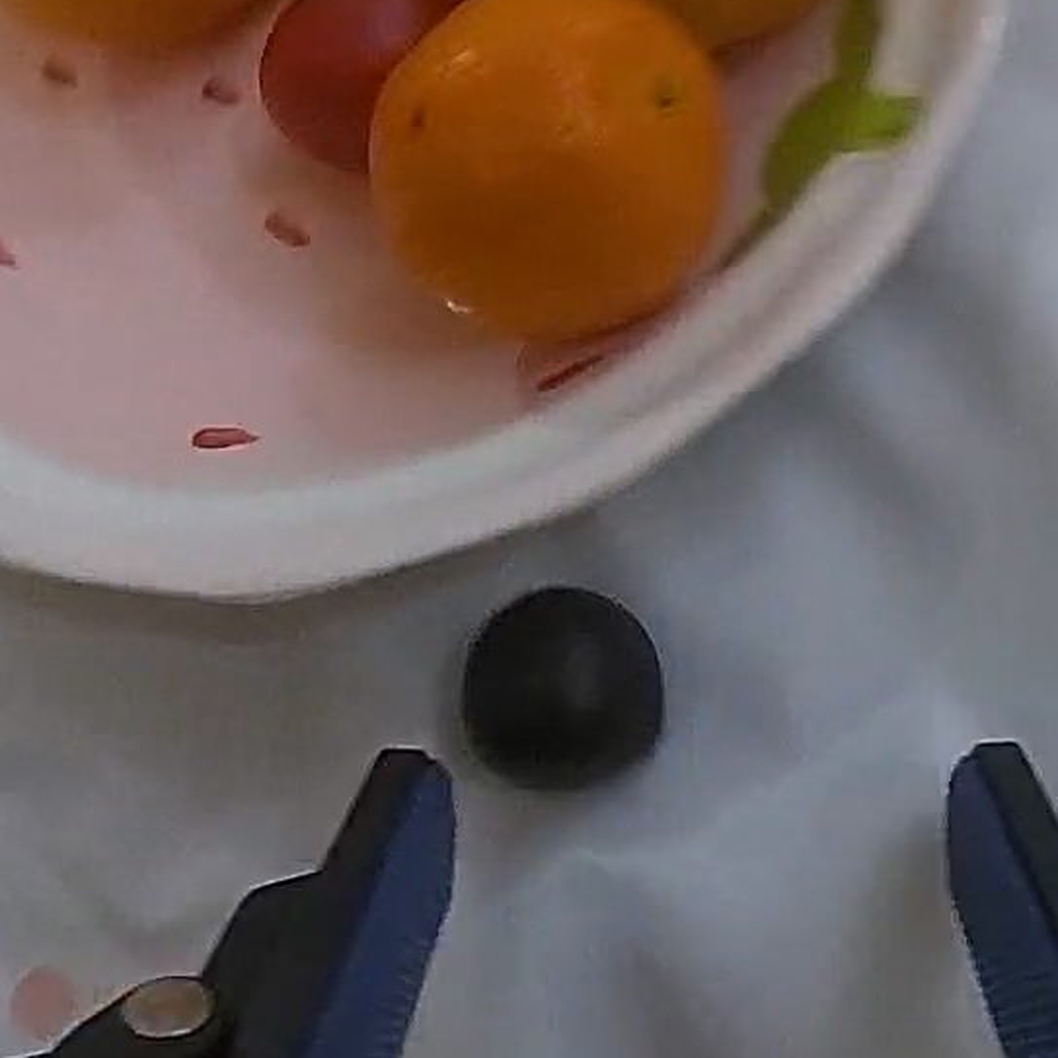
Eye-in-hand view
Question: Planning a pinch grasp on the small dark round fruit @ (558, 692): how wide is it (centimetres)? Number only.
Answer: 2.4

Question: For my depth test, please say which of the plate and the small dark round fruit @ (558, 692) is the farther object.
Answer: plate

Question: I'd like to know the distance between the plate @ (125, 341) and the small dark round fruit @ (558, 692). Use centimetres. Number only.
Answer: 8.4

